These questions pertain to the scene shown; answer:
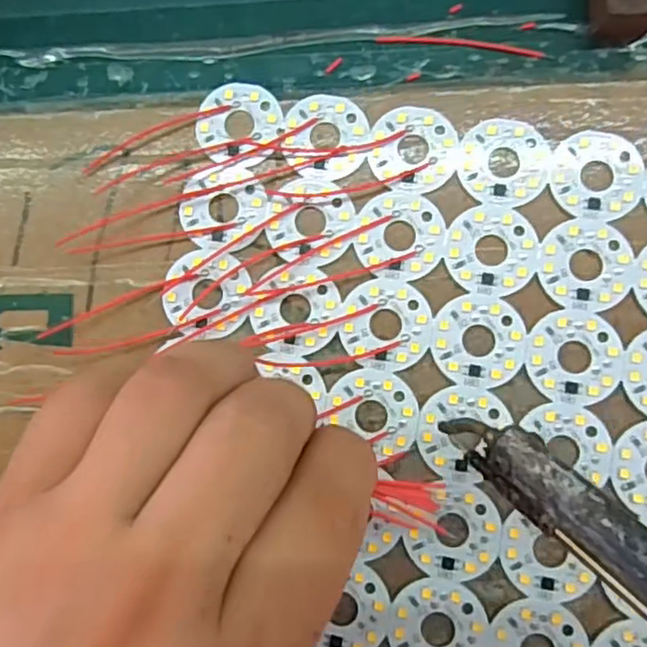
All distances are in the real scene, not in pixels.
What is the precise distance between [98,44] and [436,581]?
0.22 metres

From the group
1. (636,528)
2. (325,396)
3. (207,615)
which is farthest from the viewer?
(325,396)

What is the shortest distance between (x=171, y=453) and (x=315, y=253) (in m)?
0.10

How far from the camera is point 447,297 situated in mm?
223

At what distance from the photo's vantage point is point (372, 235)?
0.22 m

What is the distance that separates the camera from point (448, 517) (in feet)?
0.71

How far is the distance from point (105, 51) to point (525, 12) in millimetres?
153

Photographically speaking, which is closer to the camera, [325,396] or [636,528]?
[636,528]

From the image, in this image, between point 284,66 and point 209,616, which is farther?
point 284,66

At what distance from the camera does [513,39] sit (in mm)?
234

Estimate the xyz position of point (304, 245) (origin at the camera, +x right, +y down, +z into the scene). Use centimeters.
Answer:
(-0.7, -2.7, 22.2)

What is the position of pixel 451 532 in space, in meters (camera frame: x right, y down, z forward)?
(0.040, 0.066, 0.218)

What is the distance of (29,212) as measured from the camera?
221 millimetres

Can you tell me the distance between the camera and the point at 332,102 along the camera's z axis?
8.88 inches

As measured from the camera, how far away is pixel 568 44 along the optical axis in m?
0.23

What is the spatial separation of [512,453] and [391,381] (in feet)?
0.17

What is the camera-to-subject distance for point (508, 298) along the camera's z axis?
0.22m

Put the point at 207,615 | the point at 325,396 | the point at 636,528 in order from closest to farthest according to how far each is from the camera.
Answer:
the point at 207,615, the point at 636,528, the point at 325,396

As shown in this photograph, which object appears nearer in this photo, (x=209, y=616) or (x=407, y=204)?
(x=209, y=616)

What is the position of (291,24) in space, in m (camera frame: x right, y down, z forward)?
(-0.012, -0.110, 0.232)

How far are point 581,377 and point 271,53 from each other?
0.507 ft

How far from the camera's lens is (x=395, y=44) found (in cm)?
23.1

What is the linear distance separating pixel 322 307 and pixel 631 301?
0.10 metres
